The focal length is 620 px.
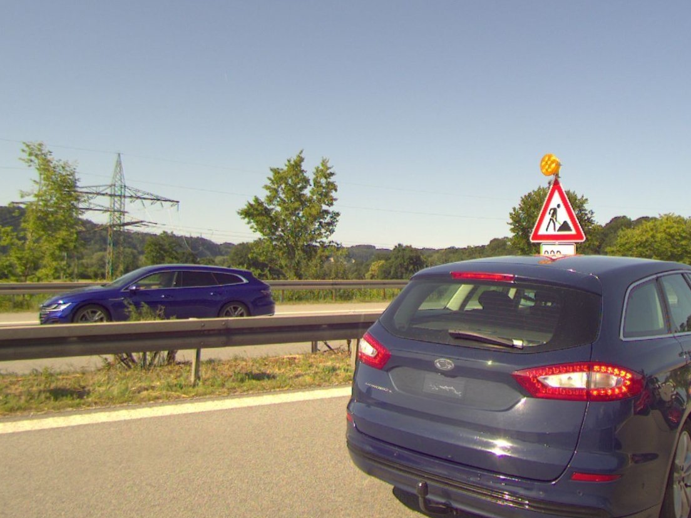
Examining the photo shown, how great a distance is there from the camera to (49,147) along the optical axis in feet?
74.1

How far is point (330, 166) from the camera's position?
96.3 ft

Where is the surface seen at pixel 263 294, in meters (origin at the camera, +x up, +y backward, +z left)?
(-0.75, -13.81, 1.82)

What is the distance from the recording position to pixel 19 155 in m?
22.2

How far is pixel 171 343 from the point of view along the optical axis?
253 inches

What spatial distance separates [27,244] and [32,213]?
1040mm

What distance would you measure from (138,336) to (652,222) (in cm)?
4731

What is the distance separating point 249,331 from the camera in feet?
22.3

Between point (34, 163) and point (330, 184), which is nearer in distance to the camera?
point (34, 163)

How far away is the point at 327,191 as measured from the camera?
27.8m

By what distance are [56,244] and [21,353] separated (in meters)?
17.6

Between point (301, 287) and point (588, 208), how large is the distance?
3184cm

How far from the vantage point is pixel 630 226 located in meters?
45.9

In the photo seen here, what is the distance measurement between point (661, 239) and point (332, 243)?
28.3 meters

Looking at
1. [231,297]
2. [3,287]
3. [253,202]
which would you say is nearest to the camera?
[231,297]

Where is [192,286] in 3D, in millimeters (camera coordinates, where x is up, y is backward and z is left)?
(-554, -13139, 3213)

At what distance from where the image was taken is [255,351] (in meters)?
9.14

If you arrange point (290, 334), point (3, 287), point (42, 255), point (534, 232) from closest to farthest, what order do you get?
point (290, 334)
point (534, 232)
point (3, 287)
point (42, 255)

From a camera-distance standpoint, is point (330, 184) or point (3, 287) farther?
point (330, 184)

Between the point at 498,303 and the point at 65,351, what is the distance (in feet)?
13.8

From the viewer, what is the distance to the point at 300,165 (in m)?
29.2

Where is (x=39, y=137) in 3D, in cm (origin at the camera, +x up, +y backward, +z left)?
(419, -2248, 1092)

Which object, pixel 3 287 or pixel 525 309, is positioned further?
pixel 3 287
